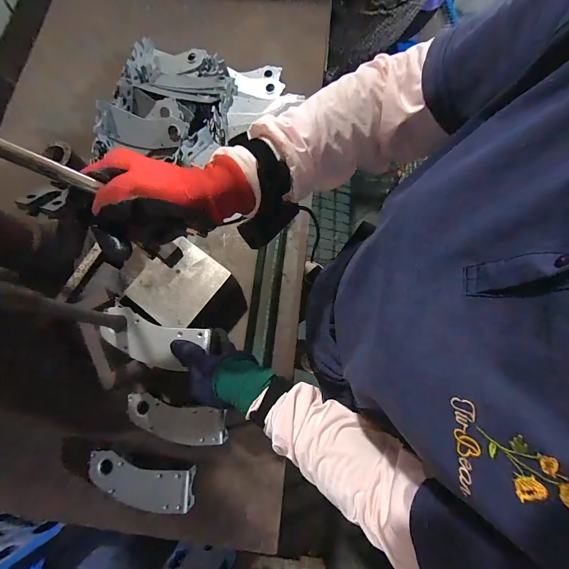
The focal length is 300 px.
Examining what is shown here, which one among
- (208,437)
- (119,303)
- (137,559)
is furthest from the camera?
(137,559)

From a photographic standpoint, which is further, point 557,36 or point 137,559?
point 137,559

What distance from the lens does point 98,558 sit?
0.763m

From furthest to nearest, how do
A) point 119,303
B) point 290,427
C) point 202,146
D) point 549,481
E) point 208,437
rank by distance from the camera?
point 202,146
point 208,437
point 119,303
point 290,427
point 549,481

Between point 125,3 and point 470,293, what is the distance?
116.4cm

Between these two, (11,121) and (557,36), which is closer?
(557,36)

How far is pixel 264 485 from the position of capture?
515mm

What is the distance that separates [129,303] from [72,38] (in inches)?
35.22

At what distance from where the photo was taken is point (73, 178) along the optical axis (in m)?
0.225

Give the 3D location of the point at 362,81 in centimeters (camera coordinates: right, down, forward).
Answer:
(7.4, -19.3, 28.2)

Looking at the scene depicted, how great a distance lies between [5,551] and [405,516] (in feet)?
2.645

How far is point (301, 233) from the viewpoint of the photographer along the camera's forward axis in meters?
0.616

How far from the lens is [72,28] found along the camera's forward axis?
2.744 ft

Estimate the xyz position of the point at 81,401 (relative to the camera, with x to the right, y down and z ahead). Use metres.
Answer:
(-0.393, 0.226, 0.574)

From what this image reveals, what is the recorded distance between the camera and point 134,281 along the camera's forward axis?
463mm

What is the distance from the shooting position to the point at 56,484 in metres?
0.514

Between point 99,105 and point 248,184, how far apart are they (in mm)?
529

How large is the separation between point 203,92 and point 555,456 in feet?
2.582

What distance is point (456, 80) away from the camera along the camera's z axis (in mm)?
246

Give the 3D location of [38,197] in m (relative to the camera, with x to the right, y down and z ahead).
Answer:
(-0.523, -0.184, 0.632)

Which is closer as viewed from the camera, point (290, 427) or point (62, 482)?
point (290, 427)

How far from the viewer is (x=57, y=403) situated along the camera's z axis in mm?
574

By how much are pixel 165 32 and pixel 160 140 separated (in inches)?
20.16
